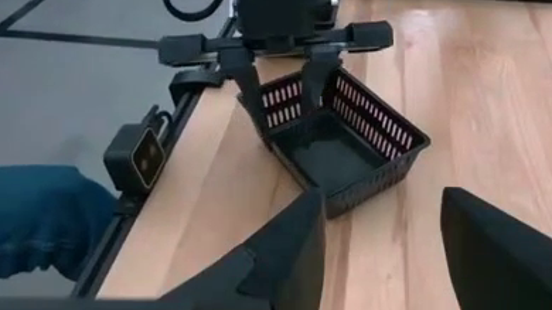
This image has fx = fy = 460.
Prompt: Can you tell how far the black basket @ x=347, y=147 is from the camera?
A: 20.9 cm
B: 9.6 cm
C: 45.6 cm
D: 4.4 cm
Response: C

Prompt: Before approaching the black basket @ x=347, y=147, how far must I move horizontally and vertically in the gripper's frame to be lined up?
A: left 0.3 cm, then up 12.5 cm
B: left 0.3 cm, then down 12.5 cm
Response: B

